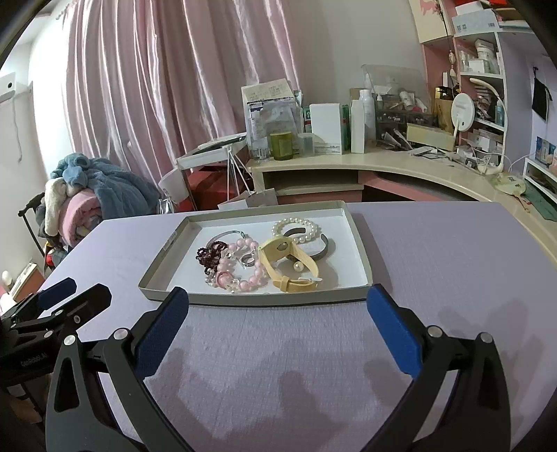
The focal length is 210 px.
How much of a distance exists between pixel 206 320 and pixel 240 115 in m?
0.97

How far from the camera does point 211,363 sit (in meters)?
0.17

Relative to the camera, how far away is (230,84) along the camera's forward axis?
85.8cm

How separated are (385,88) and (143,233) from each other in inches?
41.17

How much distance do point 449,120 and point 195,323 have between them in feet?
3.66

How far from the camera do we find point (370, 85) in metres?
0.77

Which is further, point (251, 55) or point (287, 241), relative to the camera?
point (251, 55)

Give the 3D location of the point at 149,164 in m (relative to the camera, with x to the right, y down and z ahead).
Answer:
(-0.751, -0.362, 1.055)

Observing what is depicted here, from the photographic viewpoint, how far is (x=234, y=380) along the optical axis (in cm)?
15.8

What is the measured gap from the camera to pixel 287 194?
738mm

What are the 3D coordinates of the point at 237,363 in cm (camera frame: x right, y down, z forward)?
(-3.9, 13.2, 17.3)

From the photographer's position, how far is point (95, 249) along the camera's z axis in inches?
15.71

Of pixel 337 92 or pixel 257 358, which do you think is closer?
pixel 257 358

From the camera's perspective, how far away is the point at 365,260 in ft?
0.78

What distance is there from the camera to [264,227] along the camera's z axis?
36.5 cm

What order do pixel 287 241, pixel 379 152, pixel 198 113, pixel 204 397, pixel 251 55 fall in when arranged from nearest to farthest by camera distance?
pixel 204 397
pixel 287 241
pixel 379 152
pixel 251 55
pixel 198 113

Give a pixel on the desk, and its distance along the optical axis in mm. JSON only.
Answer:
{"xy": [400, 167], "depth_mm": 572}

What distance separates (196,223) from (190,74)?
92.4cm
